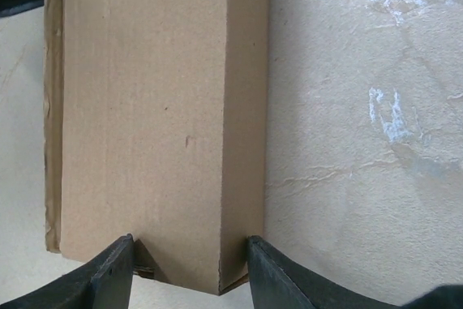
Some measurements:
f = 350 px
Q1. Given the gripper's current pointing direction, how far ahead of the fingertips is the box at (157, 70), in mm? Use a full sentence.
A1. Along where the gripper points, the separation between its tips and the box at (157, 70) is 46 millimetres.

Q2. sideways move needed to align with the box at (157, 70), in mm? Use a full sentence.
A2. The lateral shift required before the jaws line up with the box at (157, 70) is 14 millimetres to the left.

